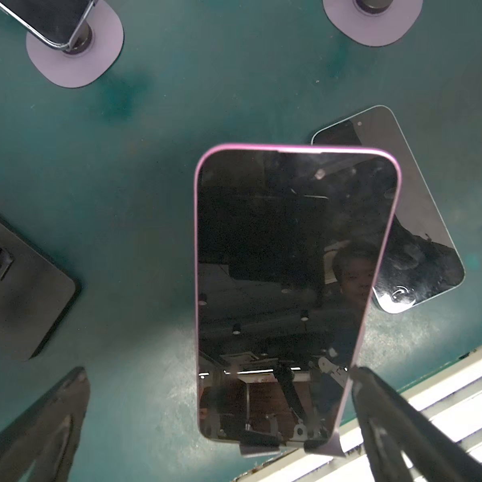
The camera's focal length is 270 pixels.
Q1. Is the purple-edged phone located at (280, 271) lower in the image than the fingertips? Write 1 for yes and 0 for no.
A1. 0

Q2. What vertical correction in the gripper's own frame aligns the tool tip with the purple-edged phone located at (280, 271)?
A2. up 2.8 cm

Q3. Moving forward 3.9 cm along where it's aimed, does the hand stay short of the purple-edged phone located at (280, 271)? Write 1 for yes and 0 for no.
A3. 0

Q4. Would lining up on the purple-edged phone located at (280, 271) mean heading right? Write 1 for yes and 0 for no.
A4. 1

